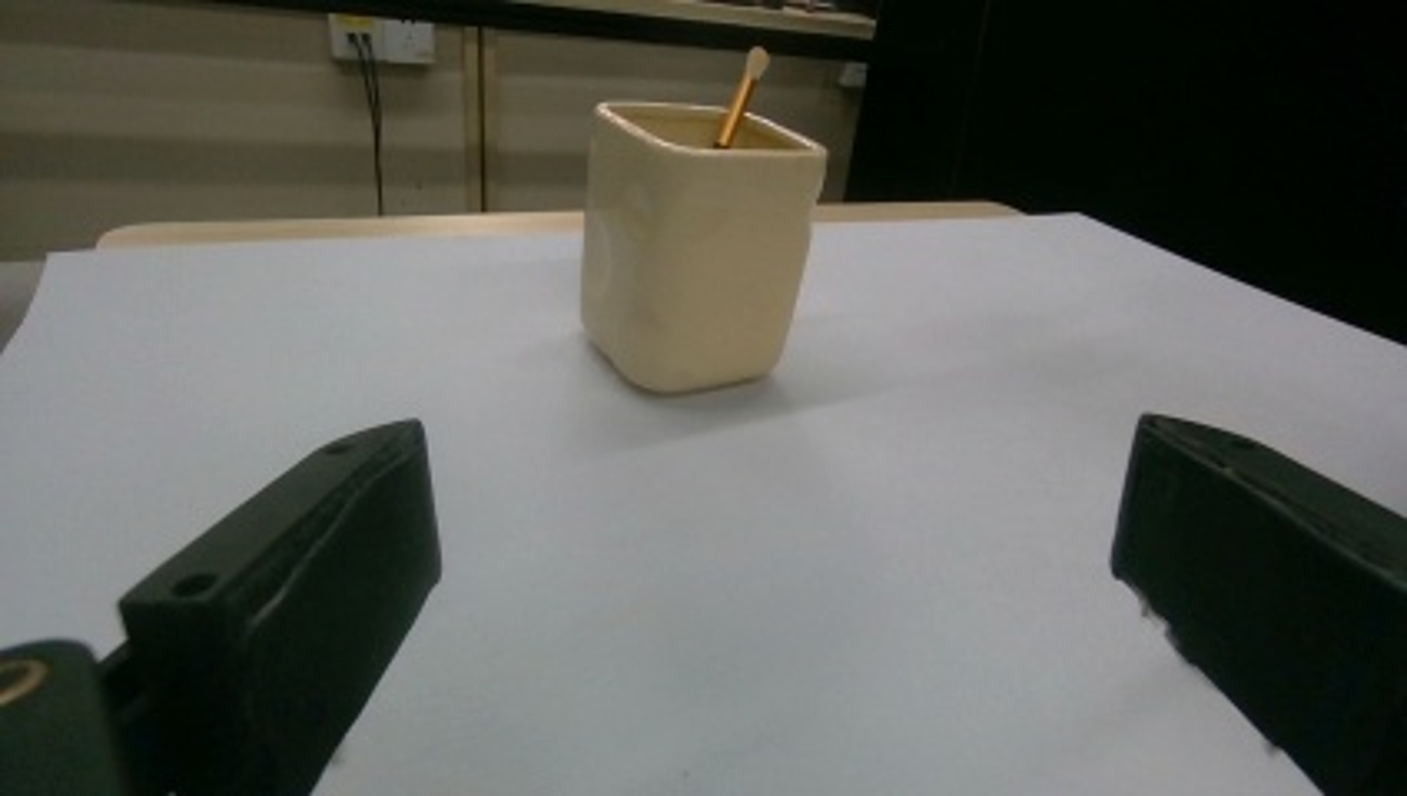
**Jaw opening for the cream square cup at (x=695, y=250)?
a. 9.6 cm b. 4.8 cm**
a. 9.6 cm

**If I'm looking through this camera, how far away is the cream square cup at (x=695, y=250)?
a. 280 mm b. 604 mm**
a. 280 mm

